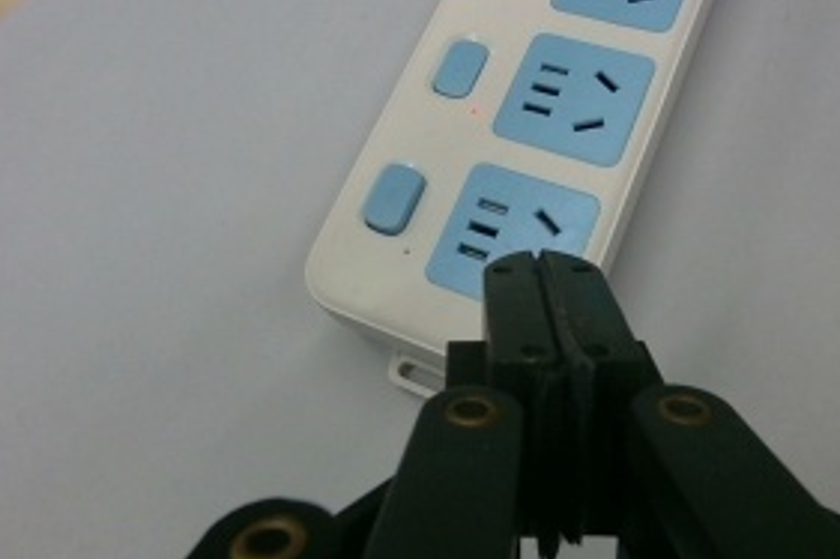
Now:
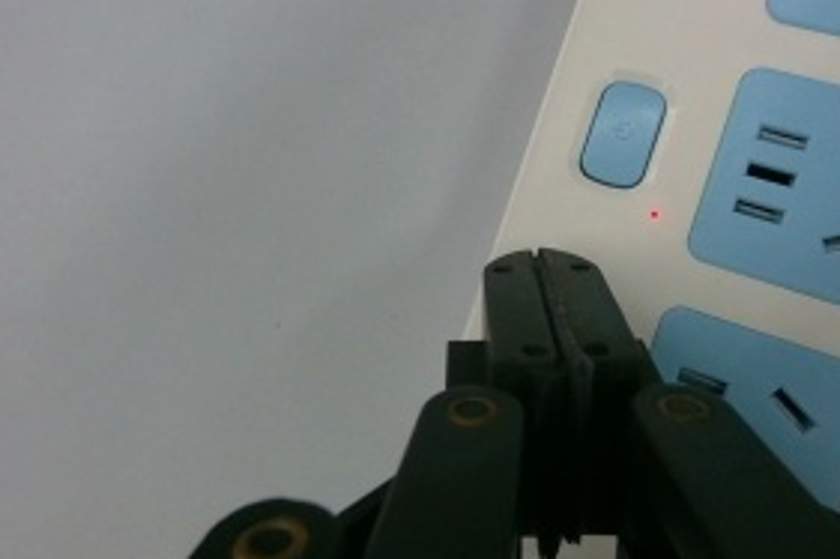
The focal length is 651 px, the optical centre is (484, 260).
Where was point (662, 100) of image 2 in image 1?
[485, 50]
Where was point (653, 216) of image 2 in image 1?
[473, 113]
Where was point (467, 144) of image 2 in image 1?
[375, 109]
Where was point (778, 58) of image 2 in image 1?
[555, 29]
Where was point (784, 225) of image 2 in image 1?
[552, 116]
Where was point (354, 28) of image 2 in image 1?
[308, 38]
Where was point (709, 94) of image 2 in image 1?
[514, 47]
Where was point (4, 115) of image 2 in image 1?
[40, 85]
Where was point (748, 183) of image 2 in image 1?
[532, 94]
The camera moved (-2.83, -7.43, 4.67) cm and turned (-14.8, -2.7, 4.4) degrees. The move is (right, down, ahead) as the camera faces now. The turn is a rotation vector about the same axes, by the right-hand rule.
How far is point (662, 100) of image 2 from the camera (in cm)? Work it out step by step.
Same point in image 1: (485, 50)
Lens distortion: small
Corrected for the turn = (485, 50) rotated by (14.8, 2.7, -4.4) degrees = (493, -158)
Disparity in y = -158 - 100 = -258 px
Pixels from centre = -158 - 260 = -418 px
Depth = (focal length * move down - pixels from centre * move ahead) / disparity = (651 * (-7.43) - (-418) * 4.67) / (-258) = (-4836.93 - (-1952.06)) / (-258) = -2884.87 / (-258) = 11.2 cm
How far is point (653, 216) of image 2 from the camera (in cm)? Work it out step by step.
Same point in image 1: (473, 113)
Lens distortion: small
Corrected for the turn = (473, 113) rotated by (14.8, 2.7, -4.4) degrees = (485, -79)
Disparity in y = -79 - 216 = -295 px
Pixels from centre = -79 - 260 = -339 px
Depth = (focal length * move down - pixels from centre * move ahead) / disparity = (651 * (-7.43) - (-339) * 4.67) / (-295) = (-4836.93 - (-1583.13)) / (-295) = -3253.8 / (-295) = 11.0 cm
